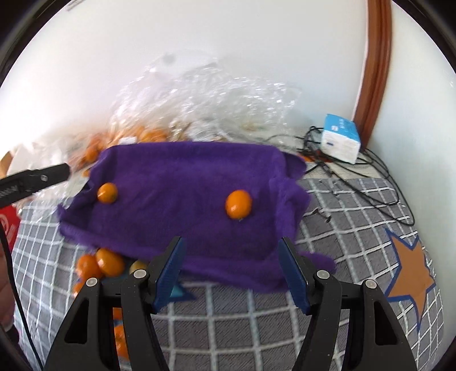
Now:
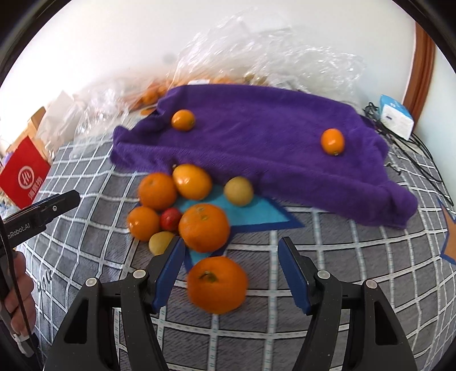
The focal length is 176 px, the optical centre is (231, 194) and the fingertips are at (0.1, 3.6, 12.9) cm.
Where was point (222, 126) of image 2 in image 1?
[140, 196]
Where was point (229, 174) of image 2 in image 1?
[133, 257]
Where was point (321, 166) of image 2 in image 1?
[223, 235]
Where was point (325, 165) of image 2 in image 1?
[227, 234]
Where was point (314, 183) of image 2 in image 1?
[197, 267]
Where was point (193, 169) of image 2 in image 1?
[107, 254]
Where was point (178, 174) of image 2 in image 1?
[99, 257]
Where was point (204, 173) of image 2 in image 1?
[116, 256]
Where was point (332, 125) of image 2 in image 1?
[250, 176]
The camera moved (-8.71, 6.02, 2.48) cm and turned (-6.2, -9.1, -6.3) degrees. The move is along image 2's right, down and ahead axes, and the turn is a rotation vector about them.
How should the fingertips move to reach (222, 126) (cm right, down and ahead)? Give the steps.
Match in image 1: (140, 196)
Lens distortion: too large to triangulate
Depth by eye ≈ 24.3 cm
Right of the camera ≈ -1.2 cm
Down from the camera ≈ -9.8 cm
Offset = (right, down, depth) − fingertips = (-1.2, -9.8, 24.3) − (0.1, 3.6, 12.9) = (-1.3, -13.4, 11.4) cm
Would closing now pinch that exact spot? no
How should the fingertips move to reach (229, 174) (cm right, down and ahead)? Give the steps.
Match in image 1: (133, 257)
Lens distortion: too large to triangulate
Depth by eye ≈ 16.3 cm
Right of the camera = (x − centre x) × depth / focal length = (229 − 231) × 16.3 / 176 = -0.2 cm
Down from the camera = (y − centre y) × depth / focal length = (174 − 194) × 16.3 / 176 = -1.9 cm
Offset = (right, down, depth) − fingertips = (-0.2, -1.9, 16.3) − (0.1, 3.6, 12.9) = (-0.3, -5.5, 3.4) cm
Would closing now pinch that exact spot? no
